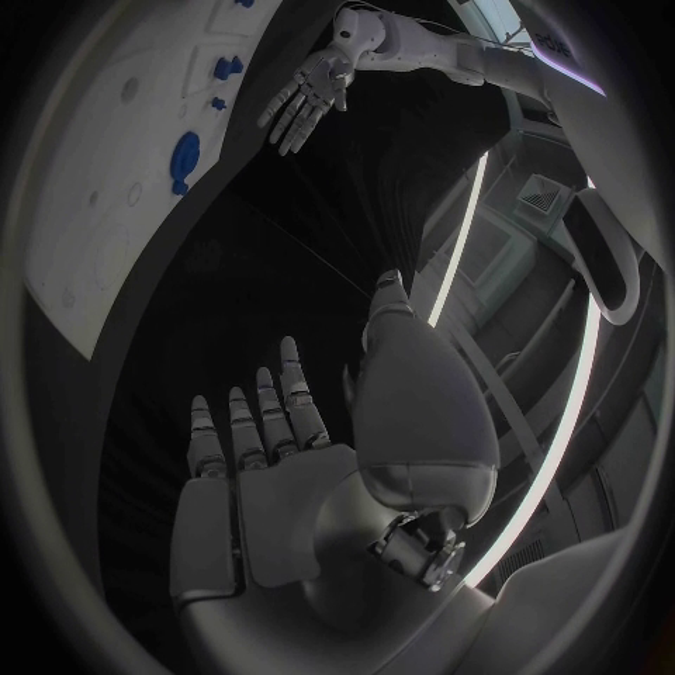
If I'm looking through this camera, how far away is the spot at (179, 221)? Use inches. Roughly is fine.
11
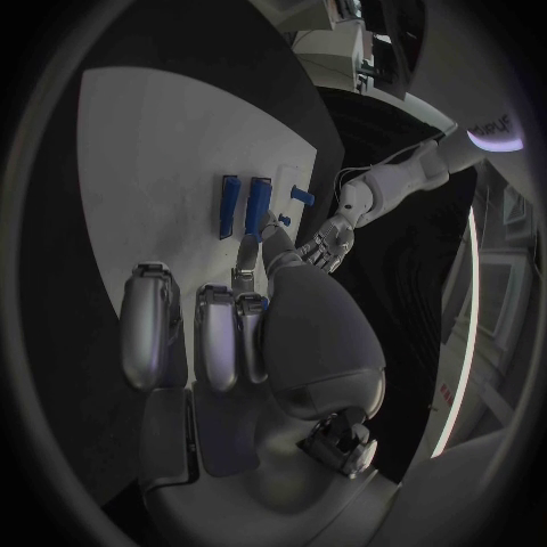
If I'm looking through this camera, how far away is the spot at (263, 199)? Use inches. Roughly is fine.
8
